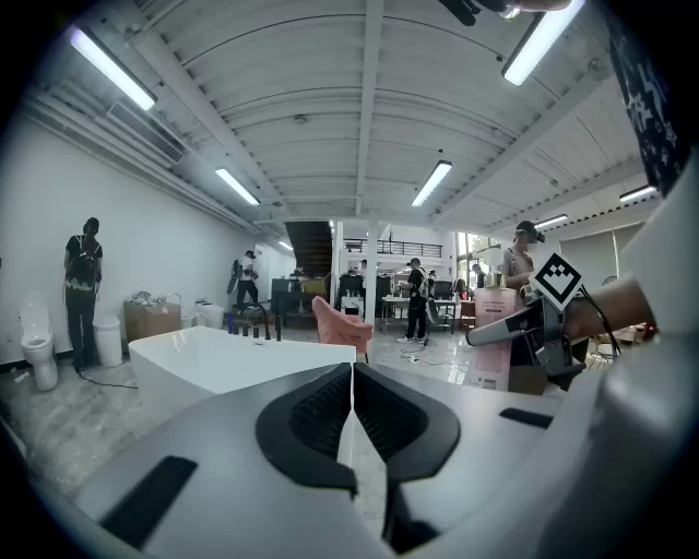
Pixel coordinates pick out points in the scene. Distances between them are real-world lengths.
So how far is the spot at (336, 277) from the spot at (285, 216)? Answer: approx. 2.05 meters
Depth reading at the spot at (209, 254)? Answer: approx. 3.13 meters
camera to the spot at (285, 216) distance pls Answer: approx. 3.86 meters
From the camera, how far is the spot at (336, 277)? Answer: approx. 4.29 meters
is the camera less than 3 meters away from the spot at (235, 228) Answer: no
What depth does the camera see the spot at (355, 207) at? Answer: approx. 3.73 meters
So how far away from us is the spot at (262, 169) in this picture? Answer: approx. 2.32 meters
Compute the depth of the spot at (294, 287) in camera coordinates. Answer: approx. 3.77 meters
